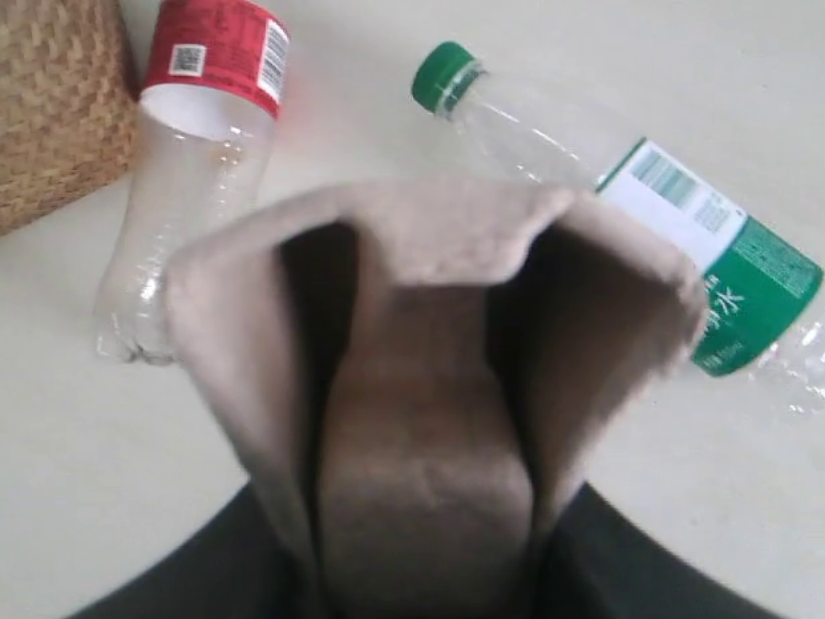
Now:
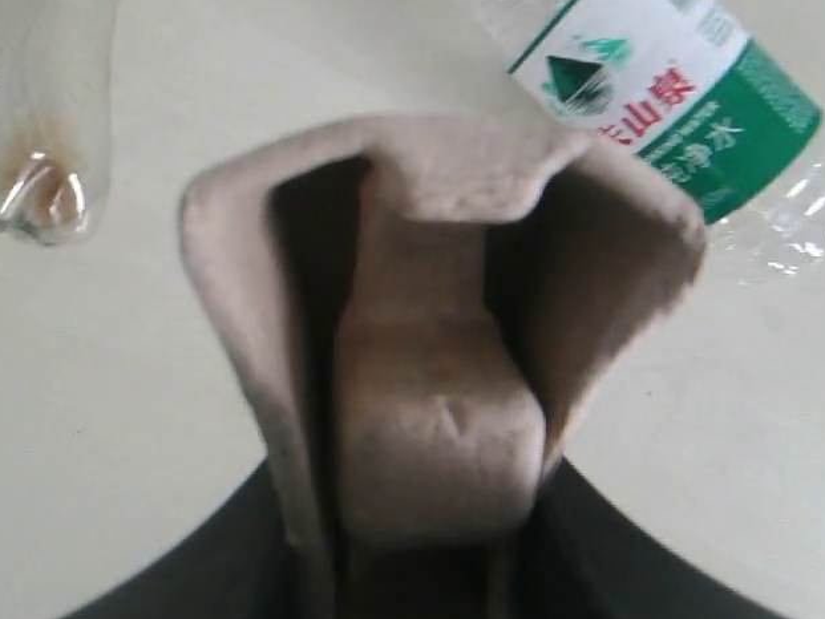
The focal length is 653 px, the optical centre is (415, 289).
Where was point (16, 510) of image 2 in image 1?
hidden
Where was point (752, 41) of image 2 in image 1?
[747, 223]
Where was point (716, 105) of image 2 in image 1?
[716, 279]
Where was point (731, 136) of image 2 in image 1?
[735, 303]
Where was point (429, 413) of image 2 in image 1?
moved
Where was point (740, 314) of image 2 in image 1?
[783, 448]
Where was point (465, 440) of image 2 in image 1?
moved
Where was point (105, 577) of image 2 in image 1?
out of view
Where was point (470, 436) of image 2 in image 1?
moved
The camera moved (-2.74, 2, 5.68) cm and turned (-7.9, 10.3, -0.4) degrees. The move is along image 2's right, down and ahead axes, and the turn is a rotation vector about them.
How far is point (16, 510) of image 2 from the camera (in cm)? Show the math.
Same point in image 1: hidden, so can't triangulate
Estimated depth ≈ 23.7 cm
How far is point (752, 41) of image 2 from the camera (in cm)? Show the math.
Same point in image 1: (747, 223)
Lens distortion: small
Corrected for the turn = (747, 223) rotated by (7.9, -10.3, 0.4) degrees = (616, 140)
Parallax in x = 616 − 752 = -136 px
Pixels from centre = 616 − 415 = 201 px
Depth = (focal length × move right − pixels from centre × move ahead) ÷ parallax = (653 × (-2.74) − 201 × 5.68) ÷ (-136) = (-1789.22 − 1141.68) ÷ (-136) = -2930.9 ÷ (-136) = 21.6 cm
